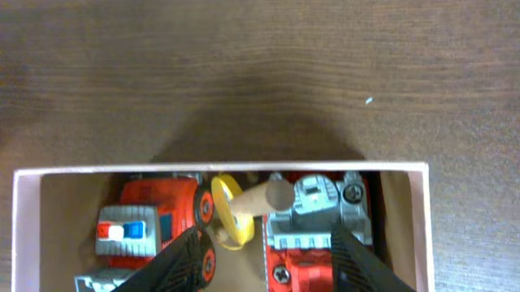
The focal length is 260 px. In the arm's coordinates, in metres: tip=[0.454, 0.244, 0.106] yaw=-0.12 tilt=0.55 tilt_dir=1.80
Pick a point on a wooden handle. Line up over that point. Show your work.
Wooden handle: pixel (268, 198)
Where the gripper would land: (276, 216)
Gap right in the image: about 0.000 m
Gap up in the image: about 0.013 m
Image right, in the arm's axes = (cos(yaw), sin(yaw)) = (cos(-0.12), sin(-0.12)) = (0.993, -0.120)
Image up, in the arm's axes = (-sin(yaw), cos(yaw)) = (0.120, 0.993)
Move = gap right * image right + gap up * image up = 0.000 * (0.993, -0.120) + 0.013 * (0.120, 0.993) = (0.002, 0.013) m
New position = tip + move = (0.454, 0.244) + (0.002, 0.013) = (0.456, 0.257) m
Distance to move = sqrt(0.002^2 + 0.013^2) = 0.013 m
Lined up before moving (within 0.02 m)? 0.013 < 0.02, so yes
